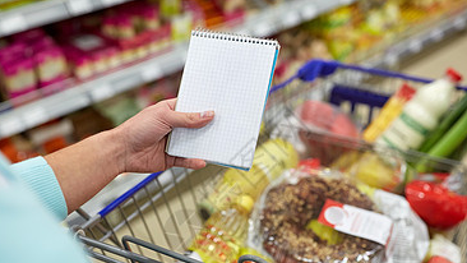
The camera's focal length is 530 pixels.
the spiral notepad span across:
109mm
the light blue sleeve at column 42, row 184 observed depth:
651mm
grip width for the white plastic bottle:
69mm
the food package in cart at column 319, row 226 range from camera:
804mm
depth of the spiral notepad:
678mm
